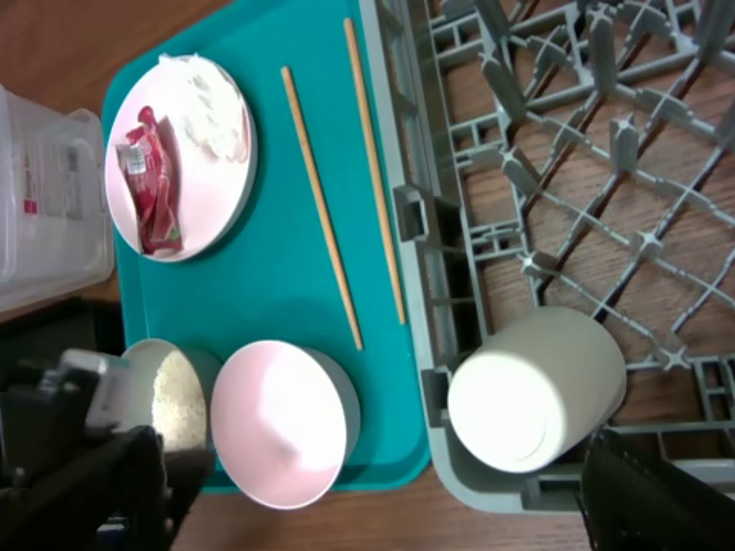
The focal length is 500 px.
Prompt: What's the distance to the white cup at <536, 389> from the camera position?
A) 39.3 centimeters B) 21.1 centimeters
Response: B

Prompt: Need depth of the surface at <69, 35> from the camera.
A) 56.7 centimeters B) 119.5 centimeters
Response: A

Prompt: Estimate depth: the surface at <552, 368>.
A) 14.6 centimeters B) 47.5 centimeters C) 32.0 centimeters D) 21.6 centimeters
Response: D

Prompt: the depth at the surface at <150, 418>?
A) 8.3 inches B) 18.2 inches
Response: B

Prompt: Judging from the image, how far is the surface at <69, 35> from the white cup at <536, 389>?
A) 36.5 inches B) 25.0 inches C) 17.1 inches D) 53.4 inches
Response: B

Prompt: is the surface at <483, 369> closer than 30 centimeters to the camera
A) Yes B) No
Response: A

